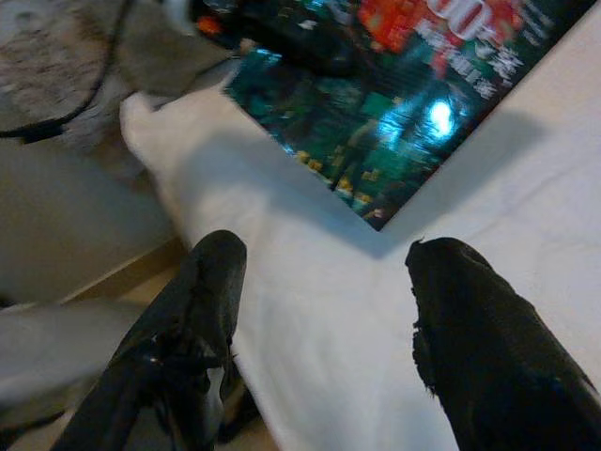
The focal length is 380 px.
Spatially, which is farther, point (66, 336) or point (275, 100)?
point (66, 336)

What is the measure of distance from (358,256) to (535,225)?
12.2cm

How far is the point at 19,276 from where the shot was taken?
0.853m

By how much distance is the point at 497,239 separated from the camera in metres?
0.256

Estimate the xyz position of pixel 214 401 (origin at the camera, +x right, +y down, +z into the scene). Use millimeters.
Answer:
(-16, 33, 70)

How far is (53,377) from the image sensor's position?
0.307 meters

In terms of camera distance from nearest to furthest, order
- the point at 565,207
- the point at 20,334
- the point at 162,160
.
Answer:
the point at 565,207 → the point at 20,334 → the point at 162,160

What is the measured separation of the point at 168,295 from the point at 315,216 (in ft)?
0.746

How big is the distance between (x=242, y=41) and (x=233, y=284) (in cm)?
18.7

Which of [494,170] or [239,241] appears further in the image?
[494,170]

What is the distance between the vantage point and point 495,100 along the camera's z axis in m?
0.214

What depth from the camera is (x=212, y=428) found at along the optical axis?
2.80 inches

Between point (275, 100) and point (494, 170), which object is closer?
point (275, 100)

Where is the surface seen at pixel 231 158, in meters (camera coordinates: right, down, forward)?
(-0.067, -0.062, 0.368)

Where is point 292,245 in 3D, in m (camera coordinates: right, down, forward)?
(-0.006, 0.018, 0.284)

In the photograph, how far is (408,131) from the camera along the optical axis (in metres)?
0.226

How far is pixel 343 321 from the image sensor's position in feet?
0.811

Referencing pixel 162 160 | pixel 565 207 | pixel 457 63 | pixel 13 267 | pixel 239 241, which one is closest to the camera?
pixel 239 241

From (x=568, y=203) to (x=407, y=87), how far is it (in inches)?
5.74

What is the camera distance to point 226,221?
0.336 meters

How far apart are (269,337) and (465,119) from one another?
0.619 feet

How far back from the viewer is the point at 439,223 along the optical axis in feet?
0.886

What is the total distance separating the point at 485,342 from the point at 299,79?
19.9 cm
